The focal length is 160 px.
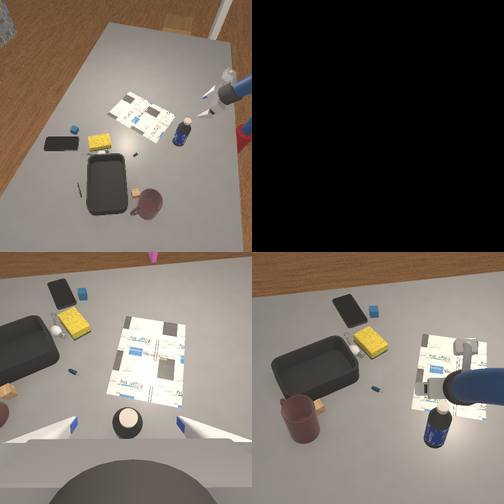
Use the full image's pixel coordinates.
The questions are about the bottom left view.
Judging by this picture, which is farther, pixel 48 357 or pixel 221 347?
pixel 221 347

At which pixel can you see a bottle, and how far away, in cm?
(127,421), 24.7 cm

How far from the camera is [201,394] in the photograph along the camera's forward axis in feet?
1.459

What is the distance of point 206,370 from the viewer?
0.475 metres

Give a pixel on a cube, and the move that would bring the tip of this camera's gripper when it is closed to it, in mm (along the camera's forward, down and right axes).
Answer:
[7,391], offset (254, -4, -311)

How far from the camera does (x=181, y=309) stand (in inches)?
22.73

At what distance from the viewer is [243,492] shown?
0.055 m

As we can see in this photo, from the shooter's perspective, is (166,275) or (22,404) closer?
(22,404)

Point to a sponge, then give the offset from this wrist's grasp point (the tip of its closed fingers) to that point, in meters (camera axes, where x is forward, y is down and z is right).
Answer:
(74, 323), offset (0.346, -0.213, -0.166)

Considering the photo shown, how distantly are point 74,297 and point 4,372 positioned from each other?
35.9cm

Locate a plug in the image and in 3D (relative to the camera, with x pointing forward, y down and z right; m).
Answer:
[73, 372], at (0.451, -0.017, -0.153)

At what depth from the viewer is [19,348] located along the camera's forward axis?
0.491 metres

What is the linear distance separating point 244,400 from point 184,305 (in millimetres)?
381

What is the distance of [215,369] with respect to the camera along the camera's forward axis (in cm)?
47.8

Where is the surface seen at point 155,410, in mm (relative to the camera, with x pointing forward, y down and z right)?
(423, 88, 78)

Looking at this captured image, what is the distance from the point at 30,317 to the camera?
469 mm

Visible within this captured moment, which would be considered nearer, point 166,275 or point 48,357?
point 48,357

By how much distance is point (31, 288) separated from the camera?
0.610 m

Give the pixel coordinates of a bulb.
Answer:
(57, 332)

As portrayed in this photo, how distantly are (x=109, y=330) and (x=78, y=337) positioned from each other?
10.5 cm

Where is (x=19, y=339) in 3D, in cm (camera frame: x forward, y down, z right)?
(50.4, -12.3, -34.7)

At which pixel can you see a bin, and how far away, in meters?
[7, 352], 0.484 meters

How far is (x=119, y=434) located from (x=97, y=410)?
151mm
